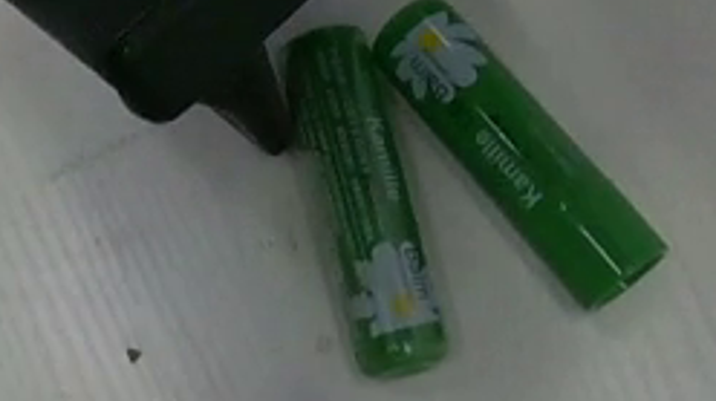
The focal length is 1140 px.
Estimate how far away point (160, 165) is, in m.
0.240
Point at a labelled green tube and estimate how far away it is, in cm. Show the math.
Position in the image: (336, 85)
Edge pixels: (322, 28), (405, 373)
Size in pixels = √((405 - 322)² + (373 - 28)²) = 355 px
Real size ≈ 6.9 cm
Distance = focal length × real size / size in pixels = 1140 × 6.9 / 355 = 22.2 cm
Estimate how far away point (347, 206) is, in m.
0.213
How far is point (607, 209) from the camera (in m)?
0.204
